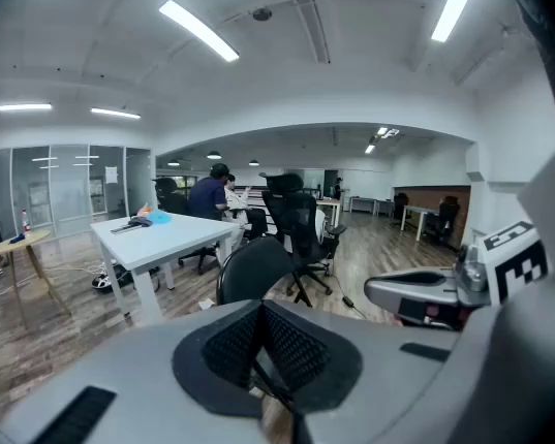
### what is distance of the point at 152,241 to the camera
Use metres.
0.55

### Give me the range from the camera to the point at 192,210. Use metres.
1.63

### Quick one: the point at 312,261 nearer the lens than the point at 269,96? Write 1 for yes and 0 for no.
1

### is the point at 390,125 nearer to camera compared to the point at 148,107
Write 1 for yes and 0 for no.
1

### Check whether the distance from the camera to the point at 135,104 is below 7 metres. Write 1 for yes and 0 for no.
1

